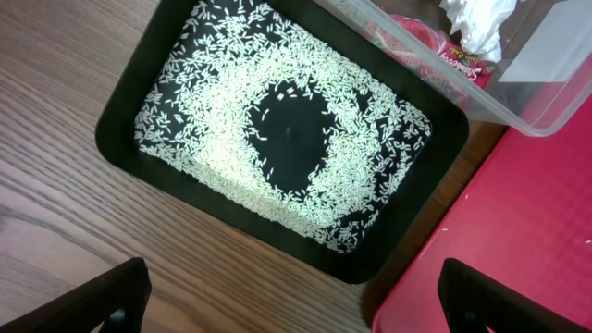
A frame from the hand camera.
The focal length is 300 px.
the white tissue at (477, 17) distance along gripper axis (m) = 0.207
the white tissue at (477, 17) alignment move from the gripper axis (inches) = right: 6.0, then up: 3.0
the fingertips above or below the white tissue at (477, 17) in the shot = below
